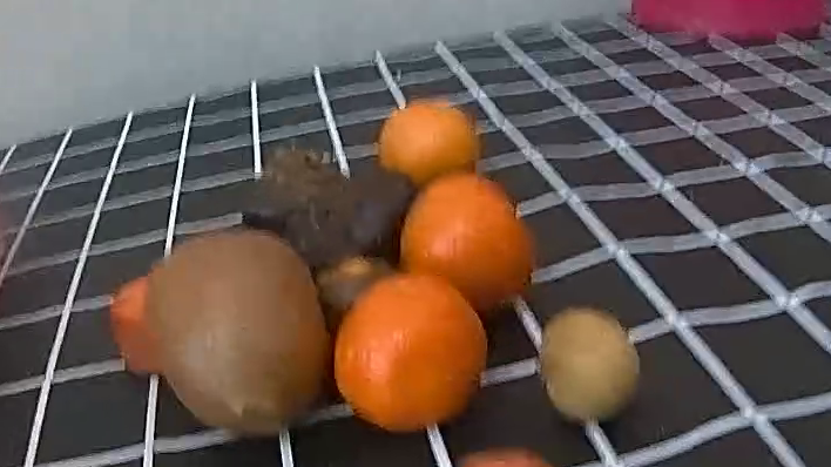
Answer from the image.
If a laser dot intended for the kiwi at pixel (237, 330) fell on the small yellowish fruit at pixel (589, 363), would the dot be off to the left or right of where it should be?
Right.
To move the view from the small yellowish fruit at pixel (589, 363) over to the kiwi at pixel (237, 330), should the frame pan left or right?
Left.
